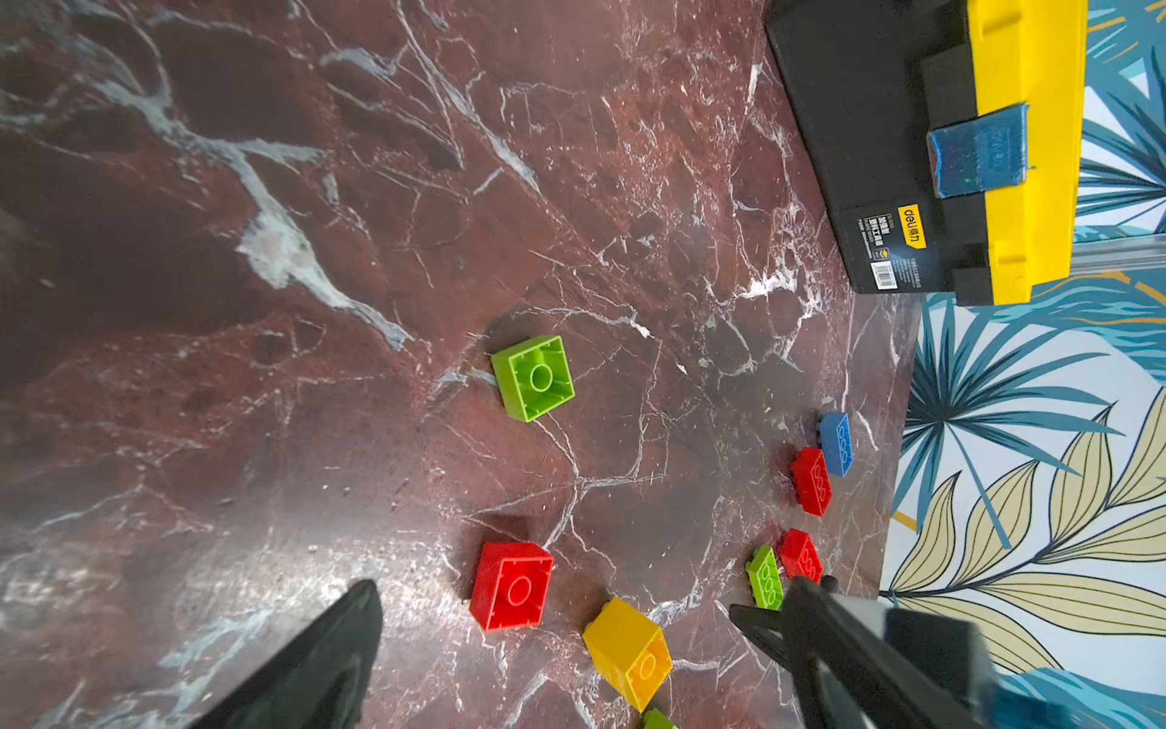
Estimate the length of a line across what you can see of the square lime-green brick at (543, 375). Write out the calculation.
Real size ≈ 3.7 cm
Edges: (500, 390), (568, 368)
Apparent size = √((568 - 500)² + (390 - 368)²) = 71 px
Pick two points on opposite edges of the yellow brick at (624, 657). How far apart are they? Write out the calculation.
Real size ≈ 4.2 cm
Edges: (604, 678), (656, 625)
Apparent size = √((656 - 604)² + (678 - 625)²) = 74 px
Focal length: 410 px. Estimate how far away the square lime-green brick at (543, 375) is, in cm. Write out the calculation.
Distance from the camera = focal length · real size / apparent size = 410 · 3.7 / 71 = 21.4 cm
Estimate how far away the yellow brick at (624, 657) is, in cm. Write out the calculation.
Distance from the camera = focal length · real size / apparent size = 410 · 4.2 / 74 = 23.3 cm
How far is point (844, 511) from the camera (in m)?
0.555
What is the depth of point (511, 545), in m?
0.213
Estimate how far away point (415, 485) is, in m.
0.189
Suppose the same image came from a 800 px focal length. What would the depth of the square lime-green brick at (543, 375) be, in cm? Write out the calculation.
Distance from the camera = focal length · real size / apparent size = 800 · 3.7 / 71 = 41.7 cm
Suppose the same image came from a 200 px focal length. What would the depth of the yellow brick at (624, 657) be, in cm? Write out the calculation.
Distance from the camera = focal length · real size / apparent size = 200 · 4.2 / 74 = 11.4 cm
